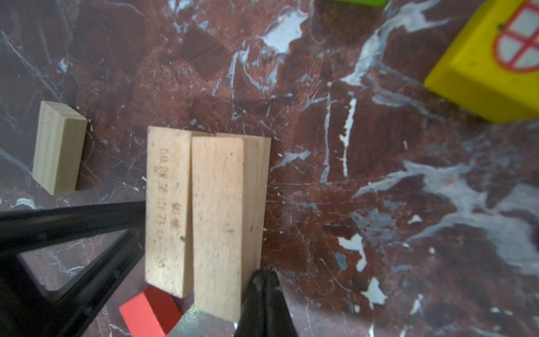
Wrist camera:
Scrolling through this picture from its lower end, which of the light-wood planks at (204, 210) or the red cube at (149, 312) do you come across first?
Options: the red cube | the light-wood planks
the red cube
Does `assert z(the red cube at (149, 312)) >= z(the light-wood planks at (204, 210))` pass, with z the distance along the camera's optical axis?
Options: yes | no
yes
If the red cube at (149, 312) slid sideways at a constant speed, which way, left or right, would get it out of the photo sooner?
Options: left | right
left
